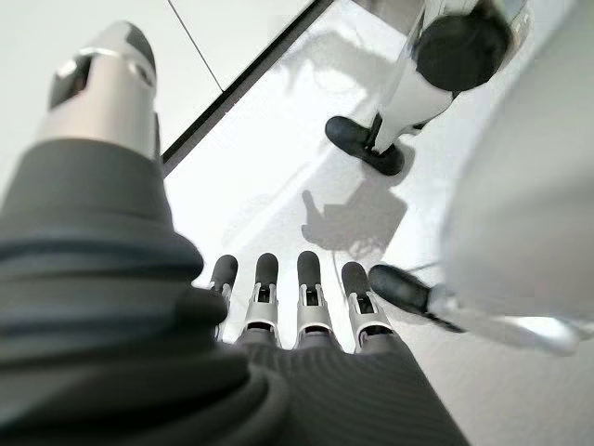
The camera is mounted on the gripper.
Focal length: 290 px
Checking: how far is the spot at pixel column 403, row 190 from my camera right now? Roughly is fine. Tell me briefly. -> Depth: 0.56 m.
how far away is the spot at pixel column 316, row 67 from the camera in this shot
Roughly is fine. Tell me briefly. -> I'd say 0.63 m.
What is the depth value of the spot at pixel column 368, row 201? Roughly is fine. Tell me briefly. -> Approximately 0.56 m.
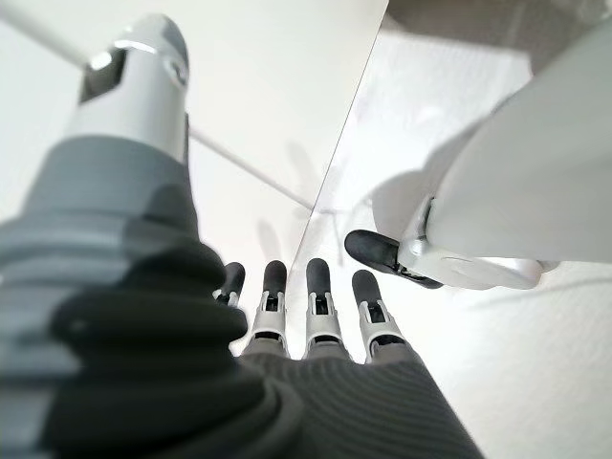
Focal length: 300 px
Checking: how far is the spot at pixel column 399, row 301 from my camera right now? Roughly is fine. Tell me briefly. -> Depth: 0.49 m.
how far away is the spot at pixel column 386, row 212 from the camera in this shot
Roughly is fine. Tell me briefly. -> I'd say 0.52 m.
What is the depth value of the spot at pixel column 525, row 55? Roughly is fine. Tell me briefly. -> Approximately 0.51 m.
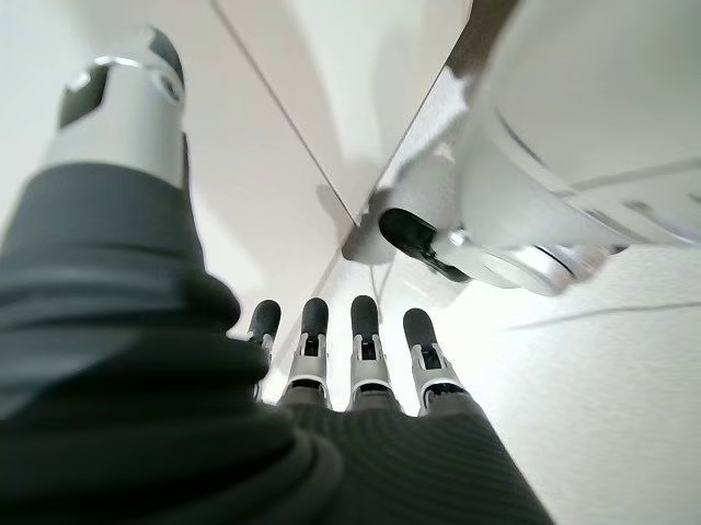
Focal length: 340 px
Checking: how far is the spot at pixel column 387, row 162 from my camera right now? Roughly is fine. Tell me briefly. -> Depth: 0.56 m.
how far away is the spot at pixel column 344, row 206 from the camera in this shot
Roughly is fine. Tell me briefly. -> I'd say 0.49 m.
What is the depth value of the spot at pixel column 279, row 275? Roughly is fine. Tell me briefly. -> Approximately 0.41 m.
